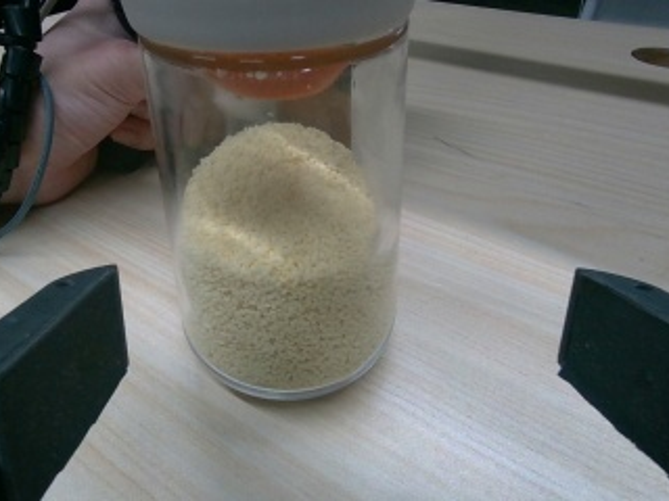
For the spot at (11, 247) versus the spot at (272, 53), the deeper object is the spot at (11, 247).
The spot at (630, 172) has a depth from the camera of 0.311 metres.
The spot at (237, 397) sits 0.174 metres from the camera.
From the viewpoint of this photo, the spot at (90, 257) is 0.231 metres away.
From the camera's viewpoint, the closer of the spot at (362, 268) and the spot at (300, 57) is the spot at (300, 57).
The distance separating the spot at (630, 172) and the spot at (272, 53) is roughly 0.289 metres.
